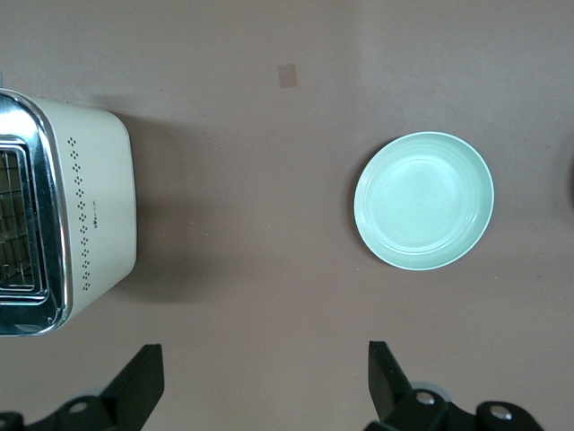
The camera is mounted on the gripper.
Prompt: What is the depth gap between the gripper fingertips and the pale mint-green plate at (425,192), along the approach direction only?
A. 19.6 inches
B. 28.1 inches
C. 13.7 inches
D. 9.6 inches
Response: C. 13.7 inches

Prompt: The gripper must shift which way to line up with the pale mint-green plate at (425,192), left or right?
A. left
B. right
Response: B. right

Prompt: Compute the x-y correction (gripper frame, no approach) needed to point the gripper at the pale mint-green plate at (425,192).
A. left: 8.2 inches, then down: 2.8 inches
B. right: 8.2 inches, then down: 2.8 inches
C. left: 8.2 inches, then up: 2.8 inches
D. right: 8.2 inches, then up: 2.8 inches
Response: D. right: 8.2 inches, then up: 2.8 inches

